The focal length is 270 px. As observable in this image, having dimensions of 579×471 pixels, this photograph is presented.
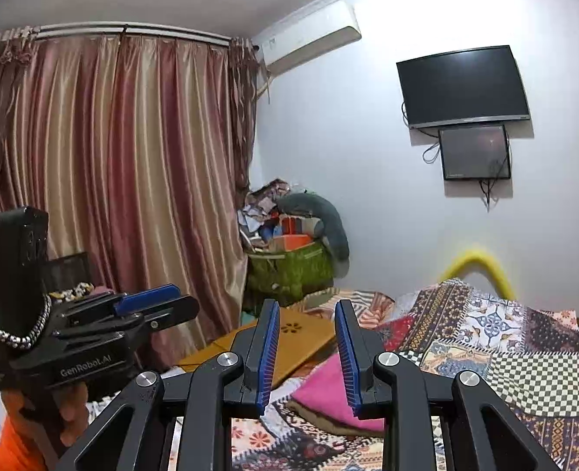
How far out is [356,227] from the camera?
1.81m

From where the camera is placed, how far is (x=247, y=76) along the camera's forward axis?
2.05 meters

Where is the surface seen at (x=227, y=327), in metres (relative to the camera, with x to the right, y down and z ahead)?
(-0.435, 0.633, 1.764)

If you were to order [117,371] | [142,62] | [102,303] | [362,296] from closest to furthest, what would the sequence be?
[117,371]
[102,303]
[362,296]
[142,62]

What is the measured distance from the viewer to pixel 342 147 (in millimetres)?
1761

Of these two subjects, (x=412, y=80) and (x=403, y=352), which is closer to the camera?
(x=403, y=352)

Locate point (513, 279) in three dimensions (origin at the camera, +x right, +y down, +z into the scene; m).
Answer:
(1.263, 0.243, 1.116)

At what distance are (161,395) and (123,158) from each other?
176.9 centimetres

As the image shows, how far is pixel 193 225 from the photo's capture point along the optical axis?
172.7 centimetres

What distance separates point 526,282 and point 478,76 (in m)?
1.17

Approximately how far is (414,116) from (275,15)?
148.1 cm

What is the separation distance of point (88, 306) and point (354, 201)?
174.5 cm

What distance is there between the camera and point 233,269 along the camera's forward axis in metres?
1.86

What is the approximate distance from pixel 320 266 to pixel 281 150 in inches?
39.64

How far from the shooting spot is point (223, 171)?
1.95m

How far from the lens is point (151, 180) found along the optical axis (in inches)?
61.10

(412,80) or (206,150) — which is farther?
(206,150)

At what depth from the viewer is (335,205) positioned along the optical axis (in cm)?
188.5

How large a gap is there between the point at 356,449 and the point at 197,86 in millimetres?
2270

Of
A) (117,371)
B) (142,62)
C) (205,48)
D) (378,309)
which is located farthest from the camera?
(205,48)

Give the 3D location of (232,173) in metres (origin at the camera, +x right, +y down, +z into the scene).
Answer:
(-0.455, -0.490, 2.054)

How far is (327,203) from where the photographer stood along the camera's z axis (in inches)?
70.79

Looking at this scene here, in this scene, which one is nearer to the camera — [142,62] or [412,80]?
[412,80]
